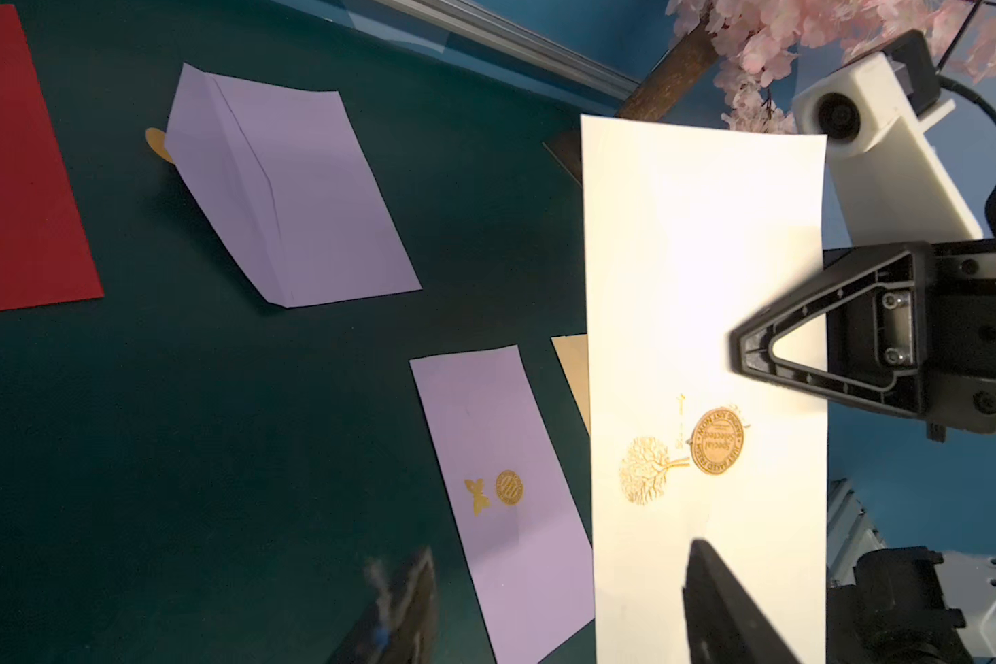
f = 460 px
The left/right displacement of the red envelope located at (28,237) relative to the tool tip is 11.6 inches to the left.
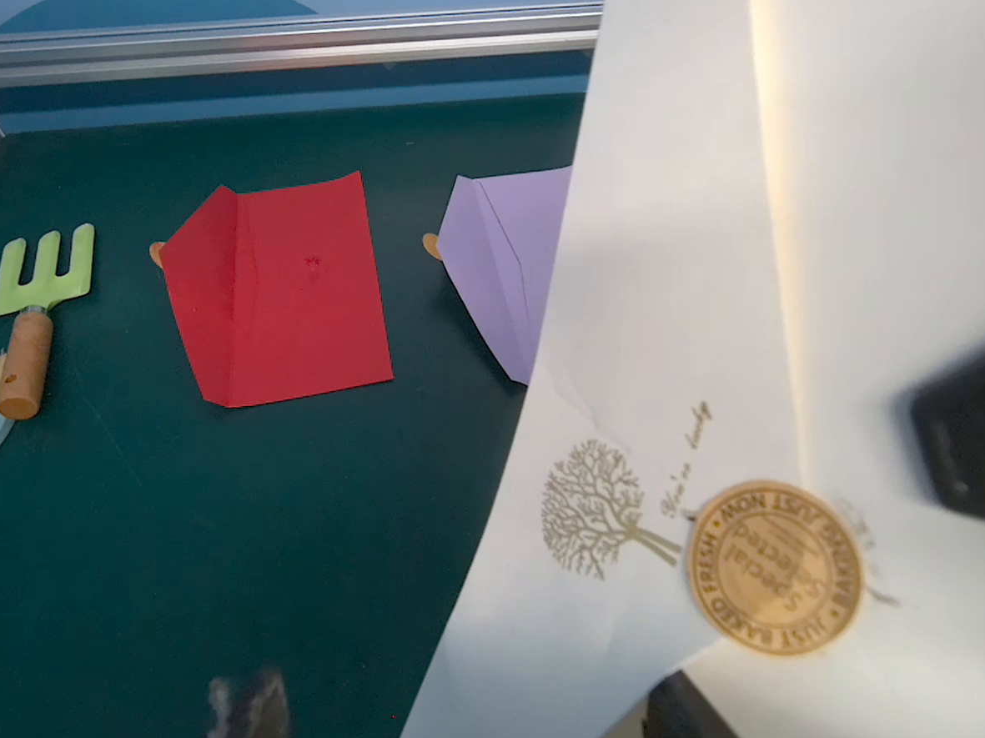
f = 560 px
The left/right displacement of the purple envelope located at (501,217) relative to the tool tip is 1.2 inches to the right.
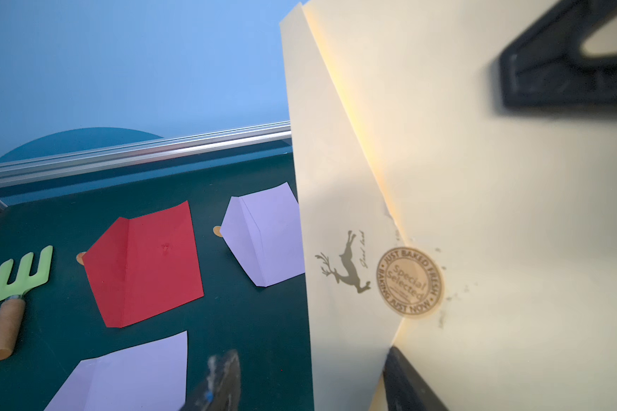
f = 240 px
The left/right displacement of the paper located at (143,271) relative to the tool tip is 10.5 inches to the left.
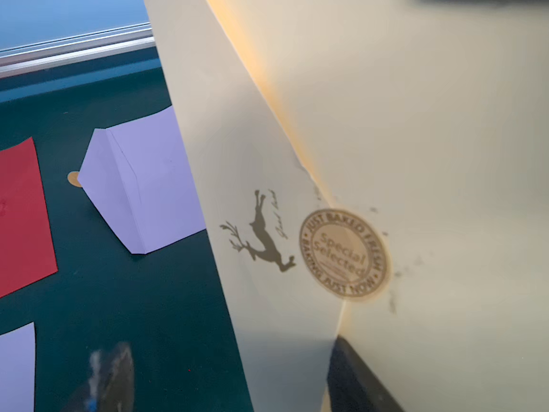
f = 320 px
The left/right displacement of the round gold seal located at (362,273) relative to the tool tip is 1.3 inches to the right.
